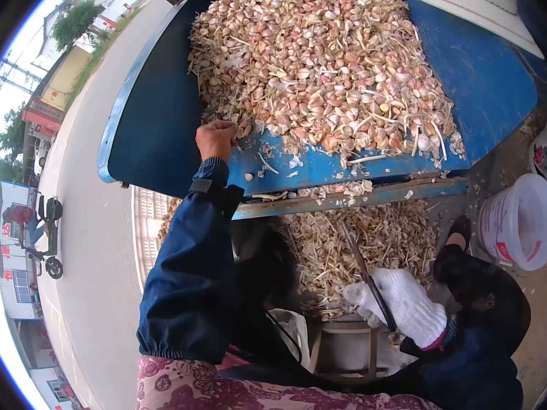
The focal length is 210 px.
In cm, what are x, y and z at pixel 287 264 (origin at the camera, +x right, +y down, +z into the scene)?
(5.1, 21.7, 73.9)

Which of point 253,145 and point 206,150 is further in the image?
point 253,145

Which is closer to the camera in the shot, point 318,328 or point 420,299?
point 420,299

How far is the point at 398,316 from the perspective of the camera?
0.598 ft

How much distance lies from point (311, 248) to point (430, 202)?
0.470m

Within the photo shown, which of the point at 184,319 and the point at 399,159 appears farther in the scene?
the point at 399,159

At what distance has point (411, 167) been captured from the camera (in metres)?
0.316

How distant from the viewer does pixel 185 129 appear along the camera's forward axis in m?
0.504

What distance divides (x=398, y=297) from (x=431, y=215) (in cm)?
57.0

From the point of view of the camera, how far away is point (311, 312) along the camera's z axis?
27.57 inches

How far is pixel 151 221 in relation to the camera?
31.10 inches

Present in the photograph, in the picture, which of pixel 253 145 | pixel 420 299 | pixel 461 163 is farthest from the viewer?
pixel 253 145

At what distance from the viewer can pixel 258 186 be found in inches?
17.07

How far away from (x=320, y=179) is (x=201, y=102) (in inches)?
16.21

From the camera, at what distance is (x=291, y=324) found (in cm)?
69.9

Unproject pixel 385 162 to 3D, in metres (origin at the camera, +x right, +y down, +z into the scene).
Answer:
(0.202, -0.078, 0.337)

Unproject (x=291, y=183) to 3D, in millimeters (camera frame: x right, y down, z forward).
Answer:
(35, -42, 403)

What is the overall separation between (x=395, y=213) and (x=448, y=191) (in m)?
0.326

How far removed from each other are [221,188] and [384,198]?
29.0 cm

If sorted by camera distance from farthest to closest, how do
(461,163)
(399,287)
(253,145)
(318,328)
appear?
(318,328) > (253,145) > (461,163) > (399,287)

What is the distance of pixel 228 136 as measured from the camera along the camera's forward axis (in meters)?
0.383

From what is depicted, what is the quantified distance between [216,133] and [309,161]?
0.185 m

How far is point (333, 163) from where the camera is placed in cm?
37.6
